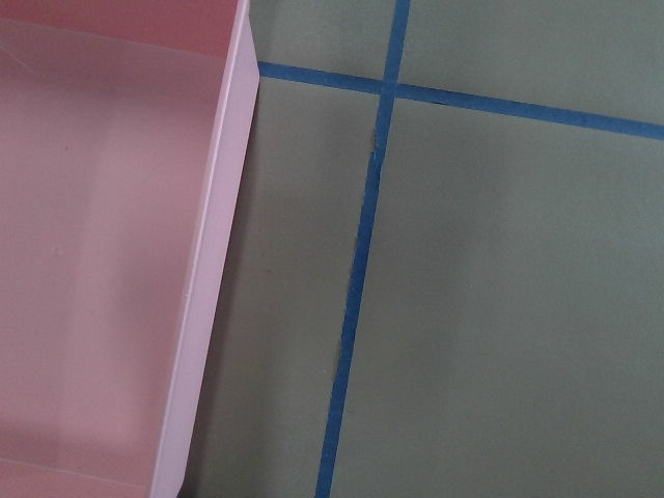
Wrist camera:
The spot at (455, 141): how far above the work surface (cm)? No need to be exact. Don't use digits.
Zero centimetres

